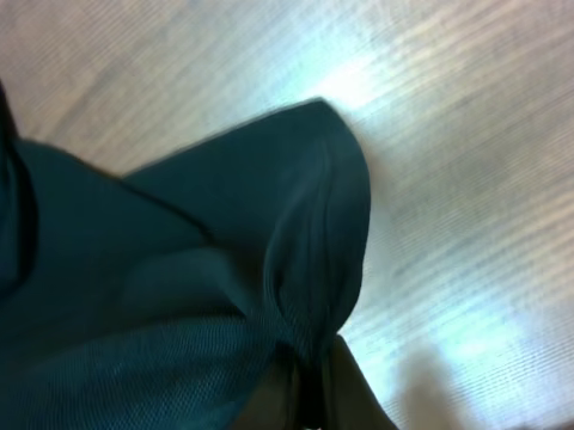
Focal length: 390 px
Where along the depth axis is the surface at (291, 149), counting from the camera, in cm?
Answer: 32.1 centimetres
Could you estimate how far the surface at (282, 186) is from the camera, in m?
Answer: 0.320 metres
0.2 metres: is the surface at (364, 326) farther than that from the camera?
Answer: yes
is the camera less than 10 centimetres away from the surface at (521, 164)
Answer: no
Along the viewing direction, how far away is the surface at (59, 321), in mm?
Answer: 362 millimetres
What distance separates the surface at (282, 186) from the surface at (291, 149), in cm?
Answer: 3.1 centimetres
